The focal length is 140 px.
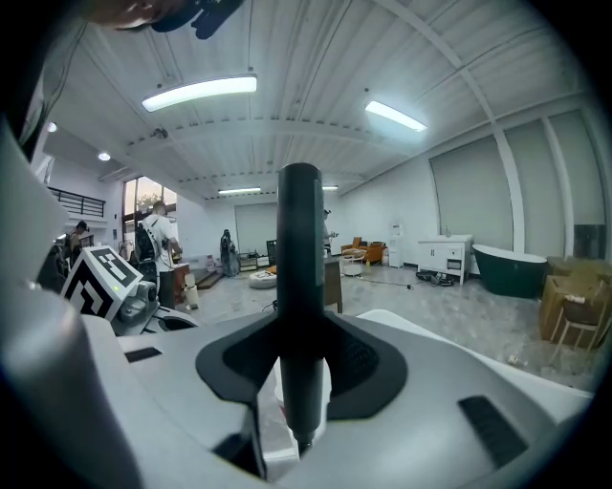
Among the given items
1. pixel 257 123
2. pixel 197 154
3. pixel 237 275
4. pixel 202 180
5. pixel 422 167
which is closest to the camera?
pixel 257 123

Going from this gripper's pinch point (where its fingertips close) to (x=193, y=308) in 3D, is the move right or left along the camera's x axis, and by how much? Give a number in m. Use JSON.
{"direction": "left", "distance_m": 2.090}

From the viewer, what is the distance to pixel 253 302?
2.42 meters

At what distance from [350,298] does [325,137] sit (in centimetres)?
266.7

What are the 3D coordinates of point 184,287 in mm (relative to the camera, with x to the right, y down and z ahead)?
(-2714, 1002, 2531)

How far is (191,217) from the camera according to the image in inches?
179.12

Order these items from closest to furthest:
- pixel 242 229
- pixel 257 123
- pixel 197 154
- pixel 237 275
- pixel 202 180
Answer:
pixel 257 123
pixel 197 154
pixel 202 180
pixel 237 275
pixel 242 229

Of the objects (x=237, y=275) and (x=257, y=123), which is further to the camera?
(x=237, y=275)

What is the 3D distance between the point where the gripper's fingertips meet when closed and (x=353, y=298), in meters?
2.37

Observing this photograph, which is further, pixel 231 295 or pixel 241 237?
pixel 241 237

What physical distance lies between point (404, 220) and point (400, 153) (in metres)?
1.60

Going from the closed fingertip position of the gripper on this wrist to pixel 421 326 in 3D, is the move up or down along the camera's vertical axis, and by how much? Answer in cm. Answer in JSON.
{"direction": "down", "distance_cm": 88.1}

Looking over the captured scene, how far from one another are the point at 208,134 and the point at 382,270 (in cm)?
427.2

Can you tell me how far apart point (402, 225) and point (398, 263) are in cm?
95.8

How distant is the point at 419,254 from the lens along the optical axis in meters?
2.51

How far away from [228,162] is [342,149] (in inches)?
97.30

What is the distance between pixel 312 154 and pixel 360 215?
9.104ft

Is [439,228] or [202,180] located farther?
[202,180]

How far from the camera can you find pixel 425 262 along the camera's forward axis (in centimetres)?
238.3

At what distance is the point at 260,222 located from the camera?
5.34 metres

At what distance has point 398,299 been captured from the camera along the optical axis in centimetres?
187.3

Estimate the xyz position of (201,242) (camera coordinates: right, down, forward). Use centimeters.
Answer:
(-394.6, 1.5, 467.0)

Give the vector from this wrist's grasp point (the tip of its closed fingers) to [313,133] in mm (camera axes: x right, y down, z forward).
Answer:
(99, -1724, 1800)

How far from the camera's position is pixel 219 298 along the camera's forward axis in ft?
8.57

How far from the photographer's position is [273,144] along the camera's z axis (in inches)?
92.16

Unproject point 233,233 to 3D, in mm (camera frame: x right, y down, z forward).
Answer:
(-2726, -306, 5012)

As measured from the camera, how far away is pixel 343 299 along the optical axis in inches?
87.10
